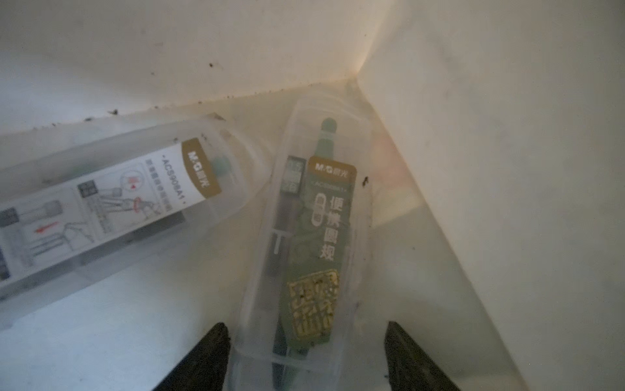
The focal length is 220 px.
Q1. Is the camera closer to the surface at (389,358) than to the surface at (280,55)?
A1. yes

Q2. When you look at this photo, can you tell me which of the two, the surface at (273,80) or the surface at (414,365), is positioned farther away from the camera that took it?
A2. the surface at (273,80)

Q3. Depth to the surface at (269,374), please. Answer in centimetres.
A3. 10.3 cm

